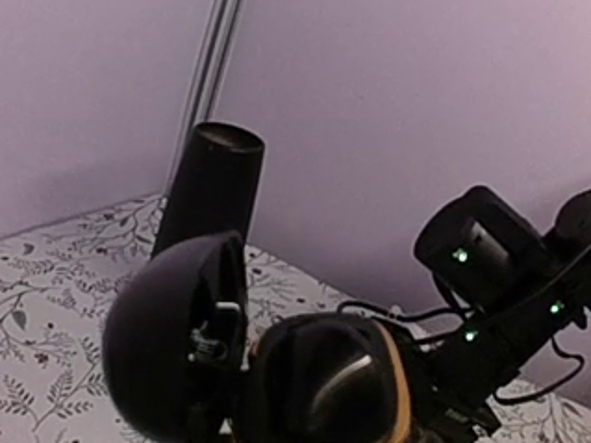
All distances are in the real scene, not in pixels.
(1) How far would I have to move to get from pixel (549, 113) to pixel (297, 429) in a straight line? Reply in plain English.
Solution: About 28.2 inches, straight-line.
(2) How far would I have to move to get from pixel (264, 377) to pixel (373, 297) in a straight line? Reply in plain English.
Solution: About 31.8 inches, straight-line.
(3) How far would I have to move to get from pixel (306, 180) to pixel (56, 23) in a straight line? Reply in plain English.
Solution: About 15.9 inches, straight-line.
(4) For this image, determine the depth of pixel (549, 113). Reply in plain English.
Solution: About 27.7 inches from the camera.
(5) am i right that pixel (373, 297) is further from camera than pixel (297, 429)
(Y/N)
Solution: Y
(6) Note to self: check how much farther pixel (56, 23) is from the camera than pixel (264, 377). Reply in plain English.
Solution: Around 21.6 inches, I think.
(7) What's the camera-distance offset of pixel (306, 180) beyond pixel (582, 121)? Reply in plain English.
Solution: Looks like 7.6 inches.
